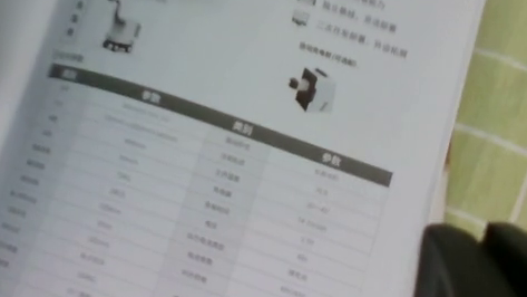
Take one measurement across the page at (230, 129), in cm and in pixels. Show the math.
Physical span ~ 20.0 cm
Endpoints: (38, 65), (430, 196)
Span in pixels = sqrt((430 - 38)**2 + (196 - 65)**2) = 413 px
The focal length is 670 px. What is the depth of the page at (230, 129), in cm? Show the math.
Depth = focal length * physical span / span in pixels = 670 * 20.0 / 413 = 32.4 cm
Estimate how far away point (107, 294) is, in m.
0.31
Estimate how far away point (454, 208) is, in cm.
31.7
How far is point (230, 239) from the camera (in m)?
0.31
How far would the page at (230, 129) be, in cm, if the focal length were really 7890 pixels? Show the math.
Depth = focal length * physical span / span in pixels = 7890 * 20.0 / 413 = 382.1 cm
